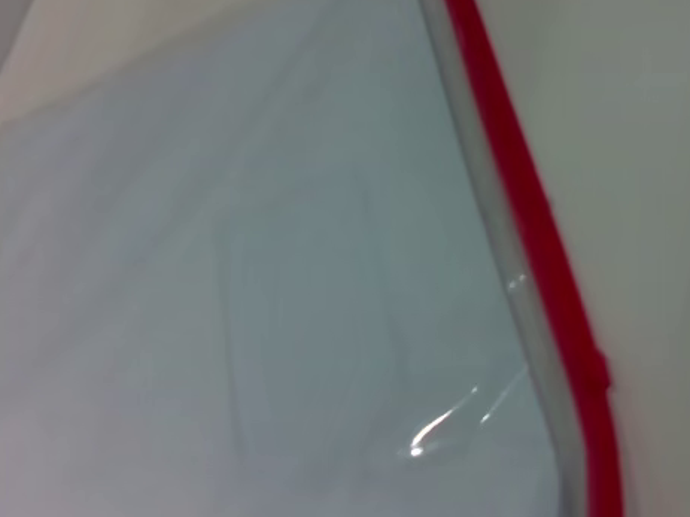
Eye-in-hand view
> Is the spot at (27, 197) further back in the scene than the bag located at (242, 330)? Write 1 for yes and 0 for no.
1
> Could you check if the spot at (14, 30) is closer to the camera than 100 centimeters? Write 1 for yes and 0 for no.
1
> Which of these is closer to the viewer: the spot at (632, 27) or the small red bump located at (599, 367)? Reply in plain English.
Of the two, the spot at (632, 27) and the small red bump located at (599, 367), the one nearest the camera is the small red bump located at (599, 367).
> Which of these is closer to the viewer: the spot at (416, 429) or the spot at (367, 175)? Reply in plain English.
Measured from the camera, the closer of the spot at (416, 429) and the spot at (367, 175) is the spot at (416, 429).
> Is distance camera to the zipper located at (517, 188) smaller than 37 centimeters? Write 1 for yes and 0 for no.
1
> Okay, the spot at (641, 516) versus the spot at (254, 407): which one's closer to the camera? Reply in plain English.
The nearer to the camera, of the spot at (641, 516) and the spot at (254, 407), is the spot at (641, 516).
